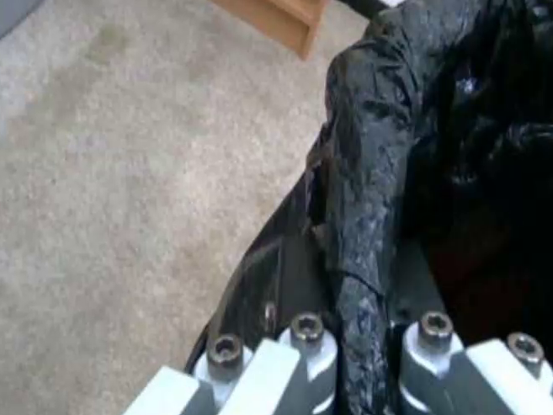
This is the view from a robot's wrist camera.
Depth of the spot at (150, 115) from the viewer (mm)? Approx. 596 mm
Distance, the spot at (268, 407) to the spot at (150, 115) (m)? Approx. 0.568 m
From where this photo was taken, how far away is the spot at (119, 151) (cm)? Approx. 54.0 cm
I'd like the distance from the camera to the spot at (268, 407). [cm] Approx. 6.8 cm
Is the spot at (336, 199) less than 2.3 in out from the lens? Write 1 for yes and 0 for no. 0
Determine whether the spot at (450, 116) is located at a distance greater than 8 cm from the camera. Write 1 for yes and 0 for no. 1
